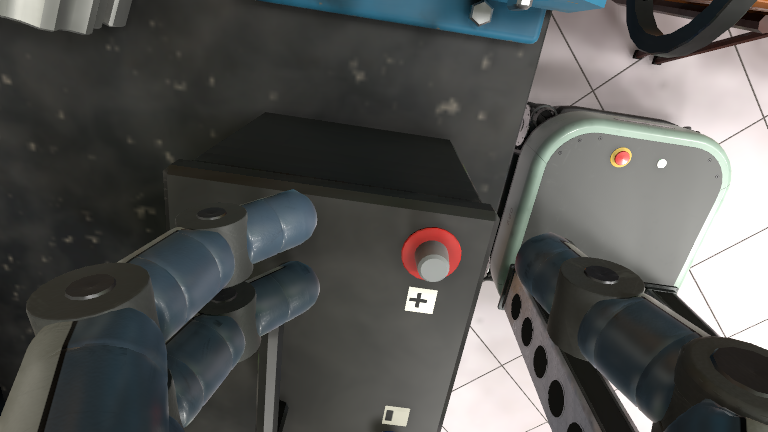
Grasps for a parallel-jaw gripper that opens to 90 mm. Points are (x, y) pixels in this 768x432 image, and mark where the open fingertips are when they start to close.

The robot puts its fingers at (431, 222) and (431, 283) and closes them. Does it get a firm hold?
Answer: Yes

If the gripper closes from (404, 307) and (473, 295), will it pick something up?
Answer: No

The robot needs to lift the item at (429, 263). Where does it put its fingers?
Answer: [[395, 259], [468, 248]]

